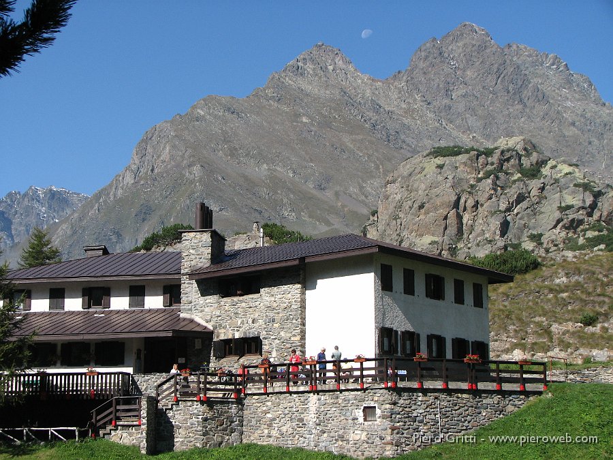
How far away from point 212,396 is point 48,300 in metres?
15.7

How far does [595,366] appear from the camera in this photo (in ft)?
144

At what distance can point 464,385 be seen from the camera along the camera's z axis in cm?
2903

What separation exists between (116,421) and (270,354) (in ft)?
25.2

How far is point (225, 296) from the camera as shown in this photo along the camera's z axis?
3794 cm

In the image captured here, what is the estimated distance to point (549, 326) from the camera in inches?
2314

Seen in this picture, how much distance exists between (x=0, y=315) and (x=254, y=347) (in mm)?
11293

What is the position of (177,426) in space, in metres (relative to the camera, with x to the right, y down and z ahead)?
(-4.95, 7.55, 29.86)

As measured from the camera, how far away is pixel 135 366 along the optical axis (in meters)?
38.2

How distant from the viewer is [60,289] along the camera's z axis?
1661 inches

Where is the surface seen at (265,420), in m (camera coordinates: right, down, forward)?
(-1.57, 7.40, 30.19)

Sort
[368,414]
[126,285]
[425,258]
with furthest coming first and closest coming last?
[126,285]
[425,258]
[368,414]

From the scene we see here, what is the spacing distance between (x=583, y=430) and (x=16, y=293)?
30.5 m

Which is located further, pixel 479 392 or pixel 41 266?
pixel 41 266

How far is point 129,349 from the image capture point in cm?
3844

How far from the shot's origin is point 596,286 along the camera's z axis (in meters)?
63.2

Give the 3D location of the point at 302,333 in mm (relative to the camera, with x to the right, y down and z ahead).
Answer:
(-167, 4626, 34781)

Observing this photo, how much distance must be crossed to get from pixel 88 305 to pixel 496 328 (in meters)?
32.3

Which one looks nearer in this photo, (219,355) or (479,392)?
(479,392)

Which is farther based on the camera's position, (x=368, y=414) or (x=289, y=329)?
(x=289, y=329)

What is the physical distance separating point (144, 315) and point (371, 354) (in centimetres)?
1315

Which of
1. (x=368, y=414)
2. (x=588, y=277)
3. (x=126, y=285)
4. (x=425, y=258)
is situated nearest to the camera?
(x=368, y=414)

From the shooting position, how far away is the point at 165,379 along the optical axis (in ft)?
110
